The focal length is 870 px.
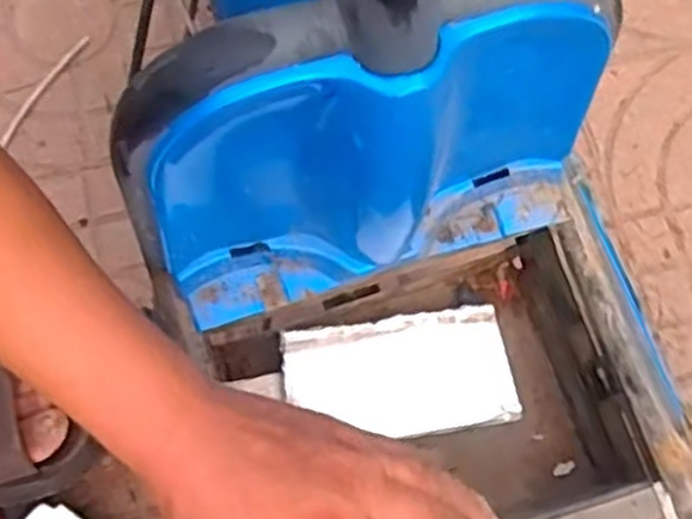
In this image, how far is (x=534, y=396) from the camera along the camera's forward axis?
586 millimetres

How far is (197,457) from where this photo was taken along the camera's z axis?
0.405 meters

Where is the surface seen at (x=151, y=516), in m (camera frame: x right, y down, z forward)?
(-0.155, 0.204, 0.686)

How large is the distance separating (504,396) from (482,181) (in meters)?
0.150

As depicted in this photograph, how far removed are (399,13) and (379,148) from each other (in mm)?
108

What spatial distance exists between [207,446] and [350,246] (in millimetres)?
133

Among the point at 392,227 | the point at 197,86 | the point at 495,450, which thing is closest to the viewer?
the point at 197,86

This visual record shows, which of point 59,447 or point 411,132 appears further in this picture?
point 59,447

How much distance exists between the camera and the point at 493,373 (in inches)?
22.30

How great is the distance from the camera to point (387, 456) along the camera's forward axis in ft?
1.404

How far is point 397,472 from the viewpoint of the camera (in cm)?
42.2

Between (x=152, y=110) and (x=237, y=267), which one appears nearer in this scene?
(x=152, y=110)

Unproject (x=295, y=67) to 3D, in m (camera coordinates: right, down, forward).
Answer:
(-0.019, -0.072, 0.327)

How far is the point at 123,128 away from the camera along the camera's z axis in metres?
0.345

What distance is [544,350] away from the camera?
58.5 cm

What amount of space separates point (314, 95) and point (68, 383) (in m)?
0.173

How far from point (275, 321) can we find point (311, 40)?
0.876 feet

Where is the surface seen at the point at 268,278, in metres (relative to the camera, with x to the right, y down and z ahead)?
(-0.044, 0.010, 0.485)

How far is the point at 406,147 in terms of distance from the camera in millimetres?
402

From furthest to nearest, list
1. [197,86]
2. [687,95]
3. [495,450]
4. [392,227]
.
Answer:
[687,95], [495,450], [392,227], [197,86]

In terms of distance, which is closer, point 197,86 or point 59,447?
point 197,86

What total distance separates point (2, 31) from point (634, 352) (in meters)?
0.597

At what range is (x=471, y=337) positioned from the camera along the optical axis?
57.6 cm
